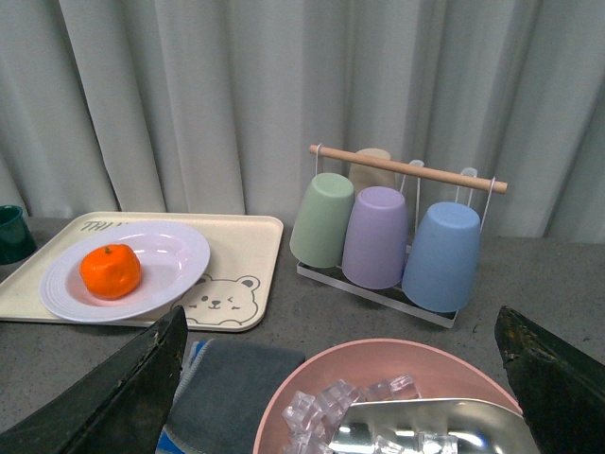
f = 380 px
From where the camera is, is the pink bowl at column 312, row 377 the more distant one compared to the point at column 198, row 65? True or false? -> false
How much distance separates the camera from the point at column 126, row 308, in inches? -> approx. 18.3 in
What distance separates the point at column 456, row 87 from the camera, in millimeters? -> approx. 568 mm
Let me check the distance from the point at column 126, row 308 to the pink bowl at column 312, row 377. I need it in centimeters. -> approx. 27.7 cm
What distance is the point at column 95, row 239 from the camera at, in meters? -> approx. 0.586 m
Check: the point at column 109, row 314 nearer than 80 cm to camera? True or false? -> true
